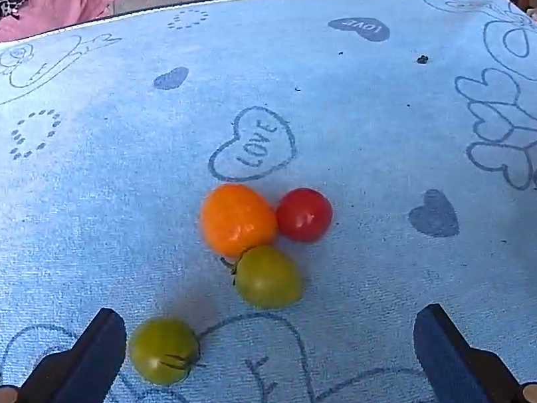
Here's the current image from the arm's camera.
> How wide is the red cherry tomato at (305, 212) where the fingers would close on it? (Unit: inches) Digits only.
1.1
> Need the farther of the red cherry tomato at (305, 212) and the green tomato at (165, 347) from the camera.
red cherry tomato
